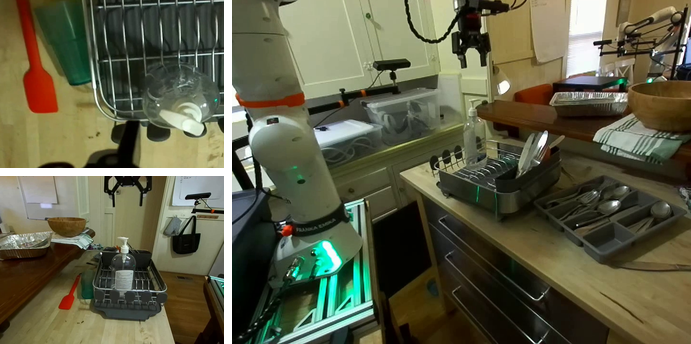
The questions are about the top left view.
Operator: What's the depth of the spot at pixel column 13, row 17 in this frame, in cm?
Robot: It's 59.4 cm away.
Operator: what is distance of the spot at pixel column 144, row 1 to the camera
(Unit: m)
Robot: Maybe 0.519 m.
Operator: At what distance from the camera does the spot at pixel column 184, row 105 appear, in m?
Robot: 0.396 m from the camera.
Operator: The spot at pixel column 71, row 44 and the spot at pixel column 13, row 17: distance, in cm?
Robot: They're about 14.4 cm apart.
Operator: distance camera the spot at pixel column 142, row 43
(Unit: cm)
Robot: Close to 52.9 cm.
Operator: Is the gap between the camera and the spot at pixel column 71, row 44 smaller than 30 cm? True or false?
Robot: false
